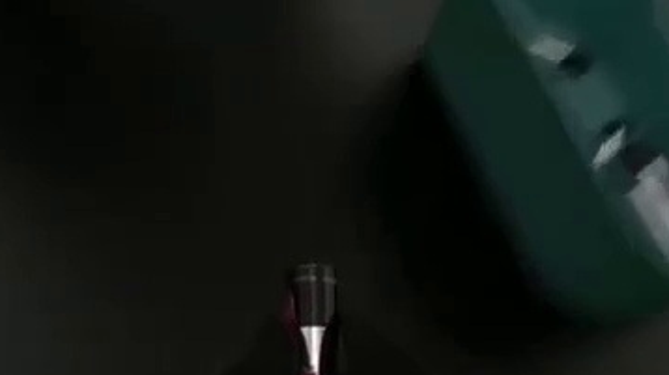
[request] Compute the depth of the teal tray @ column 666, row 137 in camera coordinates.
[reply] That's 27.2cm.
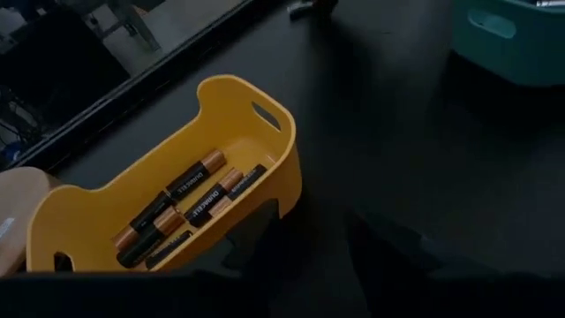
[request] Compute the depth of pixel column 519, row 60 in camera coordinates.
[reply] That's 17.5cm.
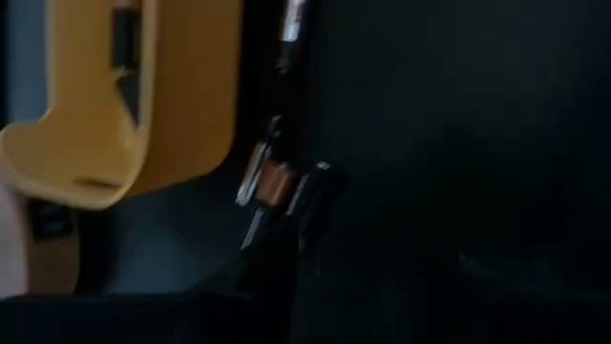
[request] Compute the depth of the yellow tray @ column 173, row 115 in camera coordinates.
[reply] That's 11.1cm.
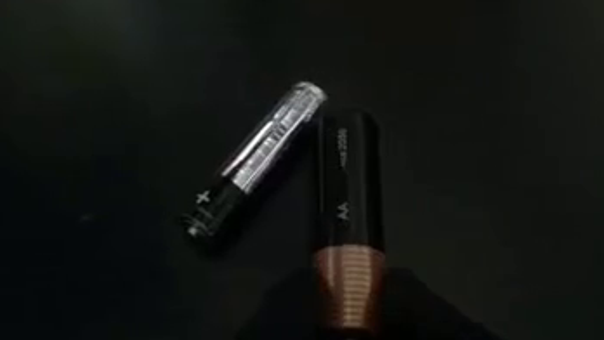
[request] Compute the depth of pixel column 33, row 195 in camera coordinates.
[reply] That's 10.9cm.
